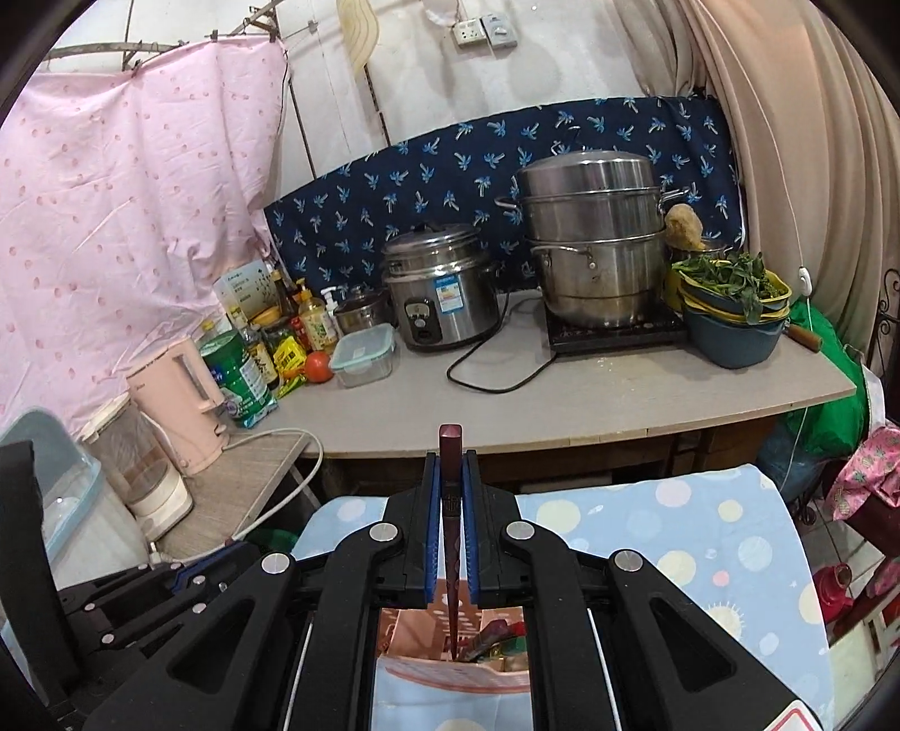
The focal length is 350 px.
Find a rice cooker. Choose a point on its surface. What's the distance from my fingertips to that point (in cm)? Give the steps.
Where the fingertips would meet: pixel (455, 474), depth ~ 12.9 cm
Rice cooker: pixel (439, 273), depth ~ 69.5 cm
Forward = object depth - fingertip depth = 69.5 - 12.9 = 56.6 cm
Right of the fingertips ~ -2.9 cm
Down from the fingertips ~ -25.2 cm
Distance = sqrt(forward**2 + right**2 + down**2) = sqrt(56.6**2 + (-2.9)**2 + (-25.2)**2) = 62.0 cm
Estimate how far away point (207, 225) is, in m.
0.74
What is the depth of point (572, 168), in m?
0.47
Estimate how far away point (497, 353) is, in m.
0.73
